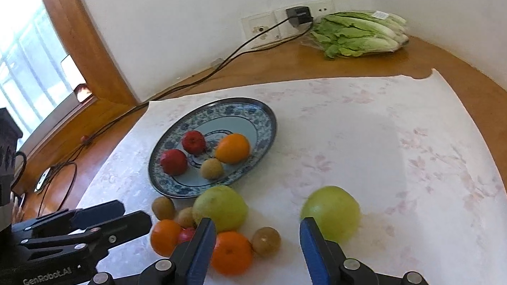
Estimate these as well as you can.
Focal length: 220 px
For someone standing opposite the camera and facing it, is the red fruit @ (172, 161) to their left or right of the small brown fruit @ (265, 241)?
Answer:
right
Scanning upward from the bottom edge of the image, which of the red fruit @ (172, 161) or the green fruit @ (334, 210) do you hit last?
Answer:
the red fruit
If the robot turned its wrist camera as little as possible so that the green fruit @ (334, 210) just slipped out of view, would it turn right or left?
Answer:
left
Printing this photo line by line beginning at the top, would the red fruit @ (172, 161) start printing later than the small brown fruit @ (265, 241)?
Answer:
no
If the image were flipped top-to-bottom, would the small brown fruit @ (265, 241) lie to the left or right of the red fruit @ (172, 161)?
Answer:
right
